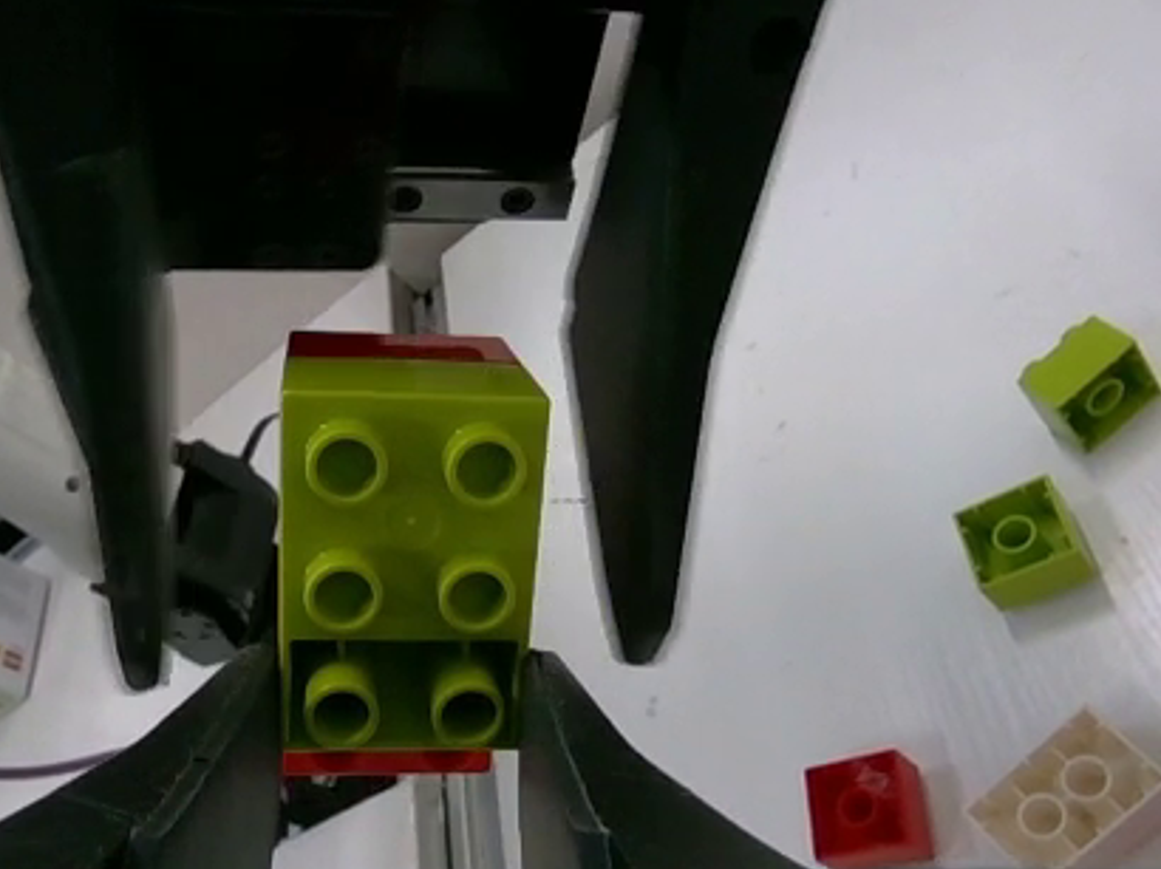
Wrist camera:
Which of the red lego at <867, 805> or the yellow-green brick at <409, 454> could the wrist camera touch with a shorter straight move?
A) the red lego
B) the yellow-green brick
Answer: B
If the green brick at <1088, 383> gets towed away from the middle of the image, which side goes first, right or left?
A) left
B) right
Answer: B
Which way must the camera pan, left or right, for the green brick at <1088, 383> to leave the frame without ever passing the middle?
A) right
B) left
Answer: B
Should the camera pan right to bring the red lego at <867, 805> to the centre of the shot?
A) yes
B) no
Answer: A
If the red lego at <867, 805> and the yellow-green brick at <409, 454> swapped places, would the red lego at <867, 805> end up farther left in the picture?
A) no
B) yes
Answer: B
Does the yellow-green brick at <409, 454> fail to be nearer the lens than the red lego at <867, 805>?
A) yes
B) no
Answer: B
